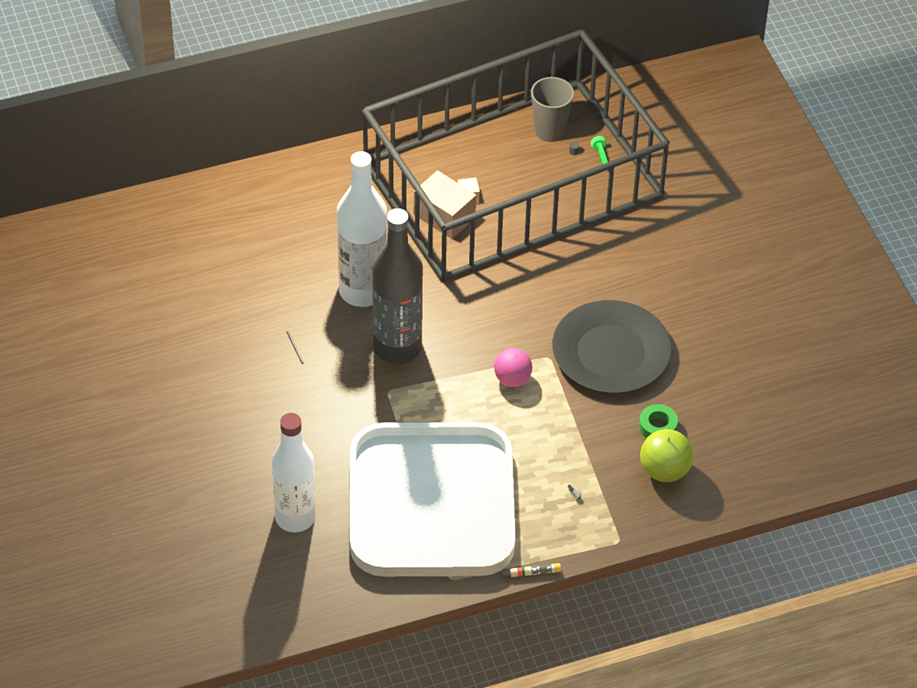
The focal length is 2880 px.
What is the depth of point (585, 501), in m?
4.300
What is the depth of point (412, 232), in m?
4.615
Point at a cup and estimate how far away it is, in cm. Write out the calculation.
Position in the image: (551, 107)
Opposite edges: (552, 77), (552, 141)
Size in the image = 141 - 77 = 64 px
True size ≈ 10.6 cm
Depth = focal length * true size / size in the image = 2880 * 10.6 / 64 = 477.0 cm
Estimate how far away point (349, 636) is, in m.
4.144
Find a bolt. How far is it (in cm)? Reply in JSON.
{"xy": [600, 147], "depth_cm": 473.3}
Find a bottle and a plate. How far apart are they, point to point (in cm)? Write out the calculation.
Bottle: pixel (359, 233), depth ≈ 439.6 cm
Plate: pixel (611, 345), depth ≈ 448.5 cm
Difference in the image plane ≈ 42.6 cm
Depth difference = 448.5 - 439.6 = 8.9 cm
Distance = sqrt(difference in the image plane^2 + depth difference^2) = sqrt(42.6^2 + 8.9^2) = 43.5 cm
